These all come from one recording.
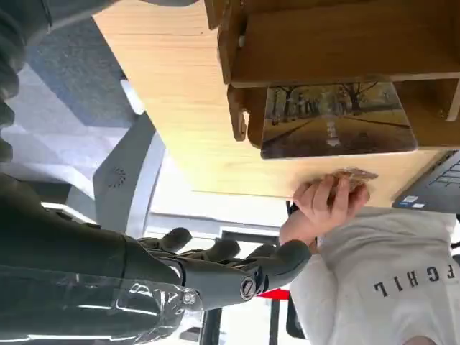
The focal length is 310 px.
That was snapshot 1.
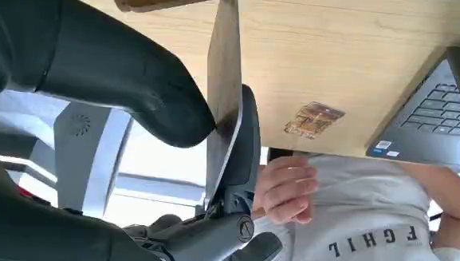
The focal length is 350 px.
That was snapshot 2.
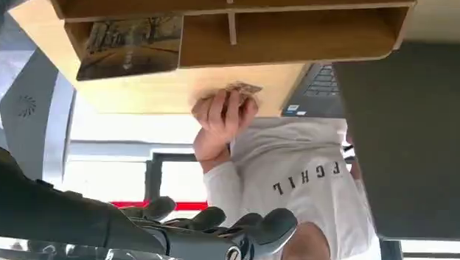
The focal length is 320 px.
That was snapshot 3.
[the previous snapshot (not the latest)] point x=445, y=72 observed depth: 36.0 centimetres
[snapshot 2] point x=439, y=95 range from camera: 39.5 centimetres
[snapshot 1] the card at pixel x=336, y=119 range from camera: 12.6 centimetres
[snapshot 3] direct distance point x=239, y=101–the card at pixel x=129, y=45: 41.1 centimetres
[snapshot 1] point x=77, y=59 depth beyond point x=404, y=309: 74.6 centimetres
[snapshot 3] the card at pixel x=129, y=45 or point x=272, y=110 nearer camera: the card at pixel x=129, y=45
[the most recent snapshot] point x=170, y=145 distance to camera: 371.9 centimetres
